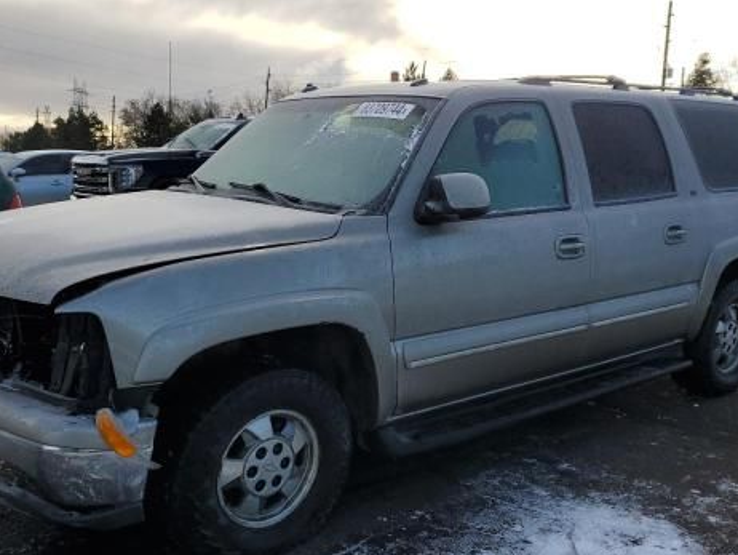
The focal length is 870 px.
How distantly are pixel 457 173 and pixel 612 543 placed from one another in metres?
1.69

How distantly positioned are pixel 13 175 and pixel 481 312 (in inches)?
560

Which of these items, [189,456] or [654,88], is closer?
[189,456]

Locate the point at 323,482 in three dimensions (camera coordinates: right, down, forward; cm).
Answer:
(-18, 83, 351)

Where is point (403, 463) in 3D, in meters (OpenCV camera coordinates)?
(0.18, 0.96, 4.50)

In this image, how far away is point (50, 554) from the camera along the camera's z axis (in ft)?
11.3

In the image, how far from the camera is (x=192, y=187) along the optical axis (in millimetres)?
4514

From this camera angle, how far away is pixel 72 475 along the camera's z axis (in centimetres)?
284

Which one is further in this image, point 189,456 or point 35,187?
point 35,187

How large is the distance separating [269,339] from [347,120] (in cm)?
134

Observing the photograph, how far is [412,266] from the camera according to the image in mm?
3669

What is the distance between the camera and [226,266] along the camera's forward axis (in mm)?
3156

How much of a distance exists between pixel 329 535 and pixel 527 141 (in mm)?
2095

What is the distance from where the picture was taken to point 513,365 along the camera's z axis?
13.7ft

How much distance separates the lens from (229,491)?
3290mm

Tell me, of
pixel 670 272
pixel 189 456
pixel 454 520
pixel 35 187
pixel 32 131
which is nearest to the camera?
pixel 189 456

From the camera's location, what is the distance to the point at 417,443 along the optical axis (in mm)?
3745

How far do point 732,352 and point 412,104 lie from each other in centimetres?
313

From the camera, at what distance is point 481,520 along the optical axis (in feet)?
12.6

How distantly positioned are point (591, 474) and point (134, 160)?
28.1ft

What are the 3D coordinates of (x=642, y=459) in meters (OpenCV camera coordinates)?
(1.47, 0.98, 4.65)

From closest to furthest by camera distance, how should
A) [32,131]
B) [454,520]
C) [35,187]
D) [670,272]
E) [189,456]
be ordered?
[189,456] < [454,520] < [670,272] < [35,187] < [32,131]

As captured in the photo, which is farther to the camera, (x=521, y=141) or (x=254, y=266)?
(x=521, y=141)
